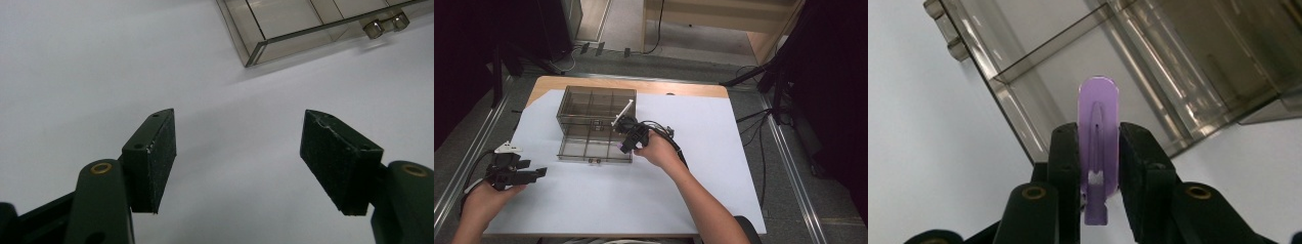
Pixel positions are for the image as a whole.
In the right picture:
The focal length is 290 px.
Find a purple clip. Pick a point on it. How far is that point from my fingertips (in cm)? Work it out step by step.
Where the fingertips would meet: pixel (1098, 149), depth ≈ 11.2 cm
Purple clip: pixel (1099, 116), depth ≈ 8.6 cm
Forward = object depth − fingertip depth = 8.6 − 11.2 = -2.6 cm
Right of the fingertips ≈ -0.2 cm
Down from the fingertips ≈ -1.1 cm
Straight-line distance = √(forward² + right² + down²) = √((-2.6)² + (-0.2)² + (-1.1)²) = 2.8 cm
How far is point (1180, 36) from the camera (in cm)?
14.4
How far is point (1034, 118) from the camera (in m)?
0.152
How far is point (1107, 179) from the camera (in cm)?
9.0
